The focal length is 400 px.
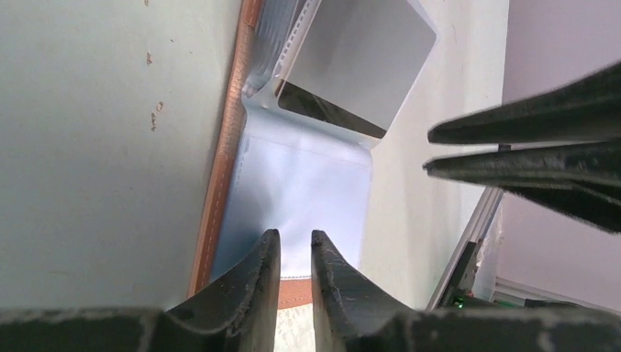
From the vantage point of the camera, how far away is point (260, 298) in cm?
8.5

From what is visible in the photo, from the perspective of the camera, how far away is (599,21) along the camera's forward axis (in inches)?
18.94

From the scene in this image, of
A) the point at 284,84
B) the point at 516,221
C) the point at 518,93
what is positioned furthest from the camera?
the point at 516,221

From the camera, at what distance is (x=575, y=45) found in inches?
19.88

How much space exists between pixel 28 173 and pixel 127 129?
2.5 cm

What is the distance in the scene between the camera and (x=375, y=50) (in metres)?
0.164

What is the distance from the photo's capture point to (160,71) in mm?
107

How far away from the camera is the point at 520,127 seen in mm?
132

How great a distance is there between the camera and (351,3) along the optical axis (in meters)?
0.140

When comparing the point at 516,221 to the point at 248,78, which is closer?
the point at 248,78

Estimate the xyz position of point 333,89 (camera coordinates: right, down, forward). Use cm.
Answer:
(0.8, -3.2, 14.8)

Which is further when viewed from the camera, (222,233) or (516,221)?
(516,221)

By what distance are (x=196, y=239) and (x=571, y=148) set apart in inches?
4.60

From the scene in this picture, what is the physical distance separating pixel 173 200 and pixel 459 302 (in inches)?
15.13

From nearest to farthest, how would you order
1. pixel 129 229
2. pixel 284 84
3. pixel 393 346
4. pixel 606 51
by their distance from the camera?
pixel 393 346
pixel 129 229
pixel 284 84
pixel 606 51

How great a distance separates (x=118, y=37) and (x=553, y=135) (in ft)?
0.454

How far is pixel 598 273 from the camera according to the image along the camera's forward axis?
0.644 metres

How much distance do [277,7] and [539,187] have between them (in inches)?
4.50

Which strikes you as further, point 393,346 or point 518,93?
point 518,93

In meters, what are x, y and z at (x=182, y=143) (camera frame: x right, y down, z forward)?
(-0.038, -0.009, 0.116)

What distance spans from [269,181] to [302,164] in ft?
0.062

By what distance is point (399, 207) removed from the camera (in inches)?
10.85

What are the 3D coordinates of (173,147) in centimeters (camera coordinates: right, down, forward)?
(-4.0, -0.8, 11.4)
